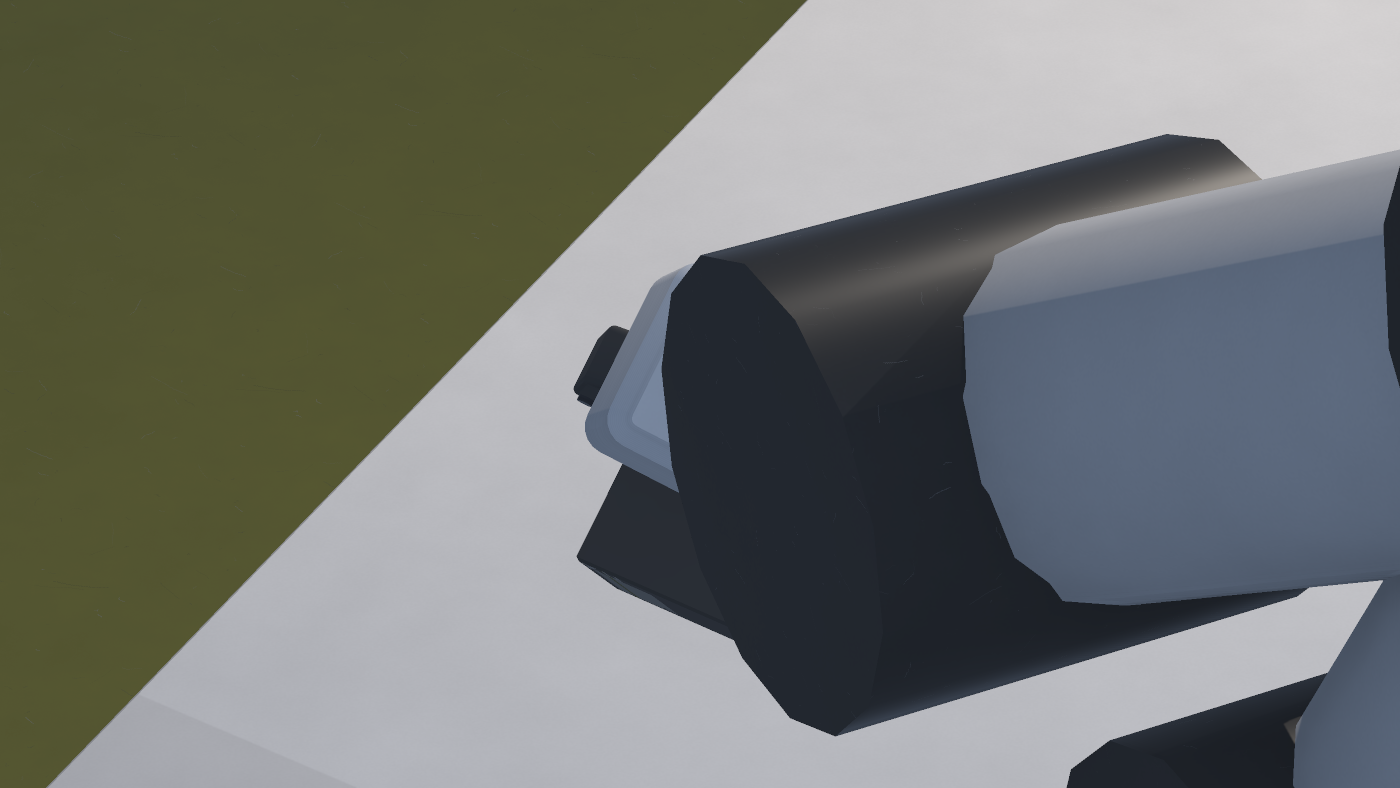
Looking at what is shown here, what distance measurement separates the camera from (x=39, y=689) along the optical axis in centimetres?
247.8

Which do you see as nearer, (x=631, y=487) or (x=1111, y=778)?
(x=1111, y=778)

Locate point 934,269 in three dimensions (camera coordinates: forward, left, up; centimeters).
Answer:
(96.0, -4.7, 2.5)

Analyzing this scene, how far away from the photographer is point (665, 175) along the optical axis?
5.237 ft

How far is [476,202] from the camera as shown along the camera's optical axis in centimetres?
287.3

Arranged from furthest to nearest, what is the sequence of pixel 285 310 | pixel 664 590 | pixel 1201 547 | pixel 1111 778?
pixel 285 310, pixel 664 590, pixel 1111 778, pixel 1201 547

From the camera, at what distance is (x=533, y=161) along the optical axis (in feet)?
9.552

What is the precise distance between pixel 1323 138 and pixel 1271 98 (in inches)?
1.20

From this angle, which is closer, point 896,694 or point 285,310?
point 896,694

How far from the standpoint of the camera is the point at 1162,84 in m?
1.645

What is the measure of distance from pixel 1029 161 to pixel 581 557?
1.335 ft

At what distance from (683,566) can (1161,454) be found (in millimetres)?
350

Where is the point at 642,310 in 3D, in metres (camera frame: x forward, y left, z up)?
(1.158, 0.014, 0.020)

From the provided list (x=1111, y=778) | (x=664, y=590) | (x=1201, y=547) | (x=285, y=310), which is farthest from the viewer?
(x=285, y=310)

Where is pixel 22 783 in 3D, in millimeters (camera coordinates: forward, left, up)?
(2414, 341, -196)

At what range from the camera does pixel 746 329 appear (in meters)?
0.969

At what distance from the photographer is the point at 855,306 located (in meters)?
0.949

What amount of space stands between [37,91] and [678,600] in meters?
1.819

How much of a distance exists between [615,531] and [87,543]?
138.1 cm

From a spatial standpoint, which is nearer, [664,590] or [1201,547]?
[1201,547]

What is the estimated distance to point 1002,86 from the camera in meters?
1.644

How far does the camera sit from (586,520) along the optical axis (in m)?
1.433
